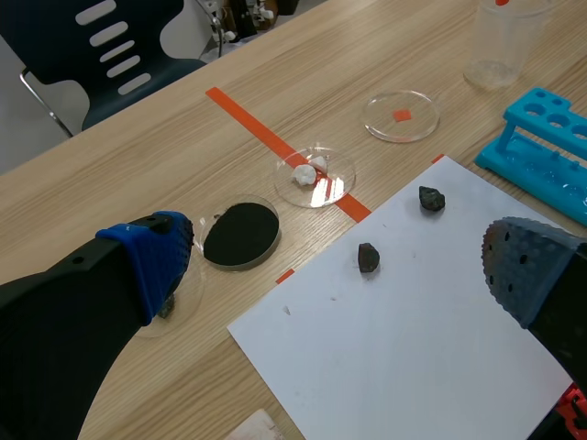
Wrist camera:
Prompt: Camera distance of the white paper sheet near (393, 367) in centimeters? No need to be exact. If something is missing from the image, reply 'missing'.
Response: 28cm

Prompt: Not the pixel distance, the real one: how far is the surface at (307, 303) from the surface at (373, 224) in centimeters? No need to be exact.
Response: 11cm

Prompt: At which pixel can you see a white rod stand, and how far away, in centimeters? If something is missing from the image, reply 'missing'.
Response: missing

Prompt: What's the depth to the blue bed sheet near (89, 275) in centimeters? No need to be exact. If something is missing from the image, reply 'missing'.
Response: missing

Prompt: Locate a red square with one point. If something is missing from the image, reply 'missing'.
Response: (402, 115)

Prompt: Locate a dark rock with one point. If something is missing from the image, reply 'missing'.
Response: (369, 258)

